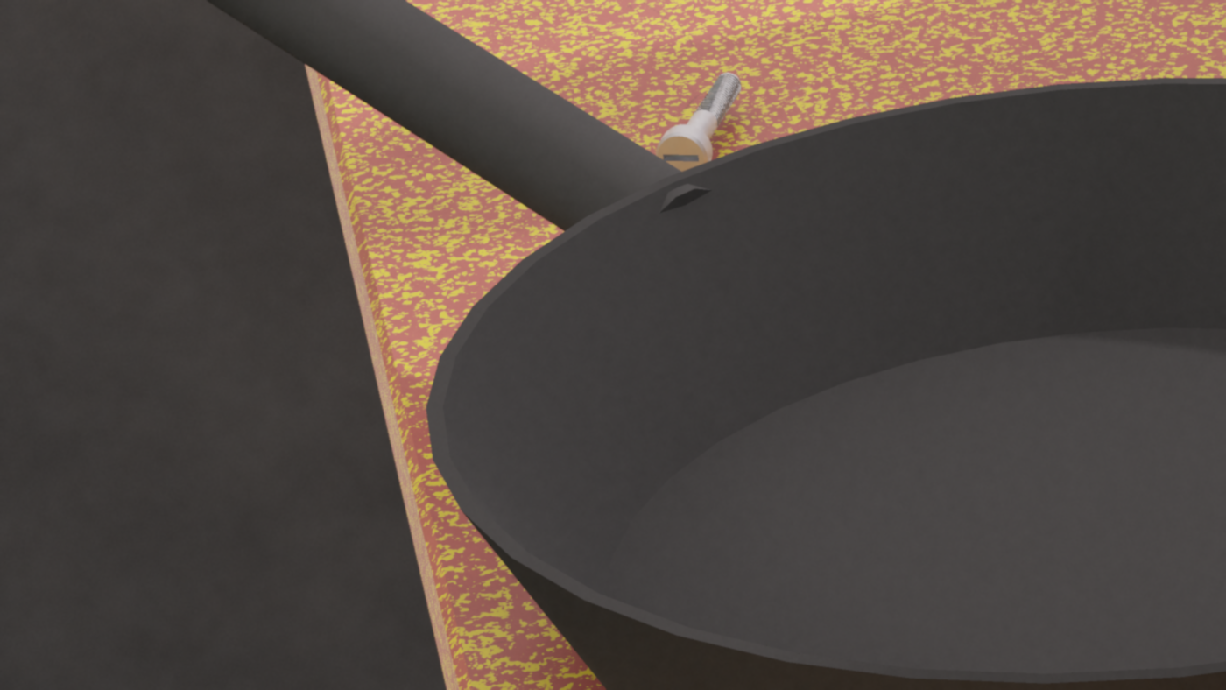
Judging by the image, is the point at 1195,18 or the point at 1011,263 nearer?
the point at 1011,263

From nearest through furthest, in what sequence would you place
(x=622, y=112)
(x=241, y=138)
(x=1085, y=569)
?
(x=1085, y=569), (x=622, y=112), (x=241, y=138)

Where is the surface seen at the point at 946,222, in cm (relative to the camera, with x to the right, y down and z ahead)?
(6.4, -2.4, 100.2)

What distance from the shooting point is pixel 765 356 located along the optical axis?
985 mm

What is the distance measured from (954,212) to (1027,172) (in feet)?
0.05

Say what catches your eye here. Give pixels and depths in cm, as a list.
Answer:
- bolt (700, 127): 110.3 cm

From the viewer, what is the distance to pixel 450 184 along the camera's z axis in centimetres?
110.9

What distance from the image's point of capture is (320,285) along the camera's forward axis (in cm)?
205.2

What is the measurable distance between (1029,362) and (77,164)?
1068 millimetres

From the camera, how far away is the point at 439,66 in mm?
1023

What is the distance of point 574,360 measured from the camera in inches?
37.56

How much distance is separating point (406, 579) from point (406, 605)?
12mm

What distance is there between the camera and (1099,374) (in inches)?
38.73

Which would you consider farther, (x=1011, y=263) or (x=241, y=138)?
(x=241, y=138)

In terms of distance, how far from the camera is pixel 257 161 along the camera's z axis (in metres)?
2.03

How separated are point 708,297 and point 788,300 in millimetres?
18

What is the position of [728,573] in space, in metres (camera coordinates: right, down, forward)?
(0.021, 0.041, 0.925)

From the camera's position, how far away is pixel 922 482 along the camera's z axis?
37.40 inches
